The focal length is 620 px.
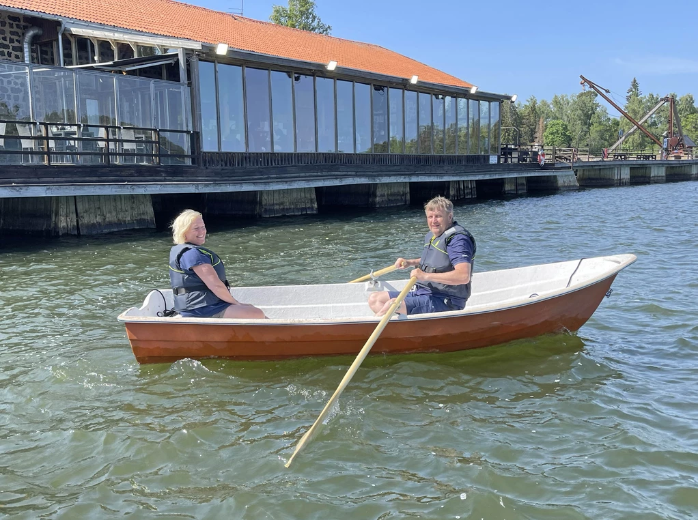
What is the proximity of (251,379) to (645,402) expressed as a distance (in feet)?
12.4

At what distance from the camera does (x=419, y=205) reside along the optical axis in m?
25.6

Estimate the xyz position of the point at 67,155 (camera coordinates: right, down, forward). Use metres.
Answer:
(-6.60, -2.44, 14.46)

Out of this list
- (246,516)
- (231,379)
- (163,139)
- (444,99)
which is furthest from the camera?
(444,99)

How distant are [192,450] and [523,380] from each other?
11.0 ft

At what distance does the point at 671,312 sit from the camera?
8570 mm

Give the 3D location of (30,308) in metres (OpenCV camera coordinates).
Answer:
(-4.55, 0.69, 8.81)

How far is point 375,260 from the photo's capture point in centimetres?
1248

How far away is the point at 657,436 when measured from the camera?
506cm

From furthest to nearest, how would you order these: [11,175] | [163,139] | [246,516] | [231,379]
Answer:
[163,139], [11,175], [231,379], [246,516]

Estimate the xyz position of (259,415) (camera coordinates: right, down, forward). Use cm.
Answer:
(-79, 138, 546)

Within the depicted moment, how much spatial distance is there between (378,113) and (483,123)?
8.15 metres

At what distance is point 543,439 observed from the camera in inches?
197

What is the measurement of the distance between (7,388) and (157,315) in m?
1.58

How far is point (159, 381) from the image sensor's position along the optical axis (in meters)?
6.20

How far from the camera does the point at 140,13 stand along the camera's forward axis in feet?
68.3

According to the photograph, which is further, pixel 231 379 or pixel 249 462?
pixel 231 379

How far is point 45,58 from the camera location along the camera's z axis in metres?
18.5

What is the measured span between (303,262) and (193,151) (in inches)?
246

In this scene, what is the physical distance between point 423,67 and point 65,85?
2003cm

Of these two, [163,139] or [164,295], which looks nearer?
[164,295]

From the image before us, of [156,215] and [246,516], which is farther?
[156,215]

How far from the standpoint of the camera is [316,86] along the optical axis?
826 inches
